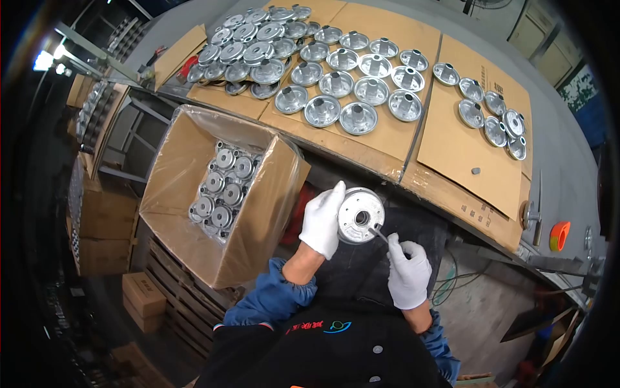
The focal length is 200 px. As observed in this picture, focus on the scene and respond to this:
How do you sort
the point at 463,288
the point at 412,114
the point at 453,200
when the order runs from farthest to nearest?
the point at 463,288
the point at 412,114
the point at 453,200

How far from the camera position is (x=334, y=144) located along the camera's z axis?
47.5cm

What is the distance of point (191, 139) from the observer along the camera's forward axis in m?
0.64

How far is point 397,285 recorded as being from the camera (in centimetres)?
27.6

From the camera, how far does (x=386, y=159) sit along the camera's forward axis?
17.70 inches

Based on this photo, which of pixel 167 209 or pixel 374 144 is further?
pixel 167 209

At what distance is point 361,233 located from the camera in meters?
0.30

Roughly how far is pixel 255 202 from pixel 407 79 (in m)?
0.51

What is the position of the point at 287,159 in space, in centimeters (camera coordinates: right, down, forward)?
(-6.0, -7.9, 49.2)

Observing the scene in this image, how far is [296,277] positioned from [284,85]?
1.660ft

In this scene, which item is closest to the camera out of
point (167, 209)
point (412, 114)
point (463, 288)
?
point (412, 114)

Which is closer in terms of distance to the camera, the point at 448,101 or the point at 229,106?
the point at 448,101

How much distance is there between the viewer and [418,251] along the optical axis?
277 mm

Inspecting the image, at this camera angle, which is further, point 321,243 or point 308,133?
point 308,133

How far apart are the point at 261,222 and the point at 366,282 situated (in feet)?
0.95

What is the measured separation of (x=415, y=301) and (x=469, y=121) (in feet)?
1.63

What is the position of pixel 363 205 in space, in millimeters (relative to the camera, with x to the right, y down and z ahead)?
(79, 23, 295)

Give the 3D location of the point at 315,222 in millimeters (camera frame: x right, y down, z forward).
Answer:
(6, 45, 280)

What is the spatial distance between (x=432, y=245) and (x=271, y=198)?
0.48 metres

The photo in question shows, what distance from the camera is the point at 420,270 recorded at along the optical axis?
25.8 centimetres

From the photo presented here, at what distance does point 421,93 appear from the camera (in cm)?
45.4

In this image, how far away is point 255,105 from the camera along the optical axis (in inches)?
20.87

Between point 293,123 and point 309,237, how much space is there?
0.33 m
